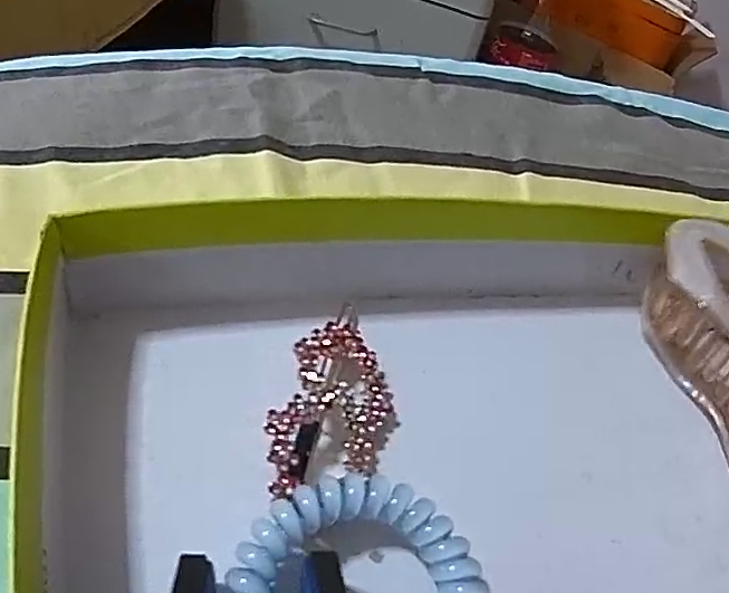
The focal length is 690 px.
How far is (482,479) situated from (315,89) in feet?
0.504

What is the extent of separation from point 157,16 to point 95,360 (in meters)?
0.869

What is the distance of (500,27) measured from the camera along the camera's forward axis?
998mm

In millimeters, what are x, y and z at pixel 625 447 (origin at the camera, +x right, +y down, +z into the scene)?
(69, 37, 168)

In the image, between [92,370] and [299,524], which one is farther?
[92,370]

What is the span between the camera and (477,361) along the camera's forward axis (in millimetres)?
173

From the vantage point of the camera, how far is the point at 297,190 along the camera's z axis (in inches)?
8.04

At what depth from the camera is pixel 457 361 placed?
171 mm

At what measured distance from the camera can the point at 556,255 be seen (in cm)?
18.5

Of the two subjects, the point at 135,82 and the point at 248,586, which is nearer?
the point at 248,586

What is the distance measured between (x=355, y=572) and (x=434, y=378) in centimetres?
5.4

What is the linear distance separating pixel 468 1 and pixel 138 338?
0.849 metres

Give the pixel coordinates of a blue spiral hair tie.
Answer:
(442,580)

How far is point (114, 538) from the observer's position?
0.122 m

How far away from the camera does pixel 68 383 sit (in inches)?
5.45

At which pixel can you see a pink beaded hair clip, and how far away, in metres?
(325, 401), 0.149 metres

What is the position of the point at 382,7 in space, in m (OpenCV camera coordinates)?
(0.036, -0.404, 0.902)

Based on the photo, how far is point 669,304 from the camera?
17.9cm

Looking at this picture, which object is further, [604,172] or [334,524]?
[604,172]
